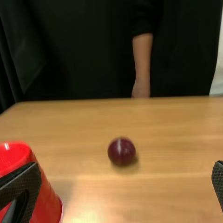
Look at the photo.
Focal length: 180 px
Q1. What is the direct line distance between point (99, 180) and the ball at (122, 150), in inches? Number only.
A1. 2.5

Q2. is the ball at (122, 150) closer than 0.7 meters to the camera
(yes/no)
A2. yes

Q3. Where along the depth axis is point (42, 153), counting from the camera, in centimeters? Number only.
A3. 39.4

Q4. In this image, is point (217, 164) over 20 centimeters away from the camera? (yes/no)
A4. no

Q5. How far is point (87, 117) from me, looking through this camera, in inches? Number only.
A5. 20.8

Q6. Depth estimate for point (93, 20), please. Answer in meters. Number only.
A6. 0.614

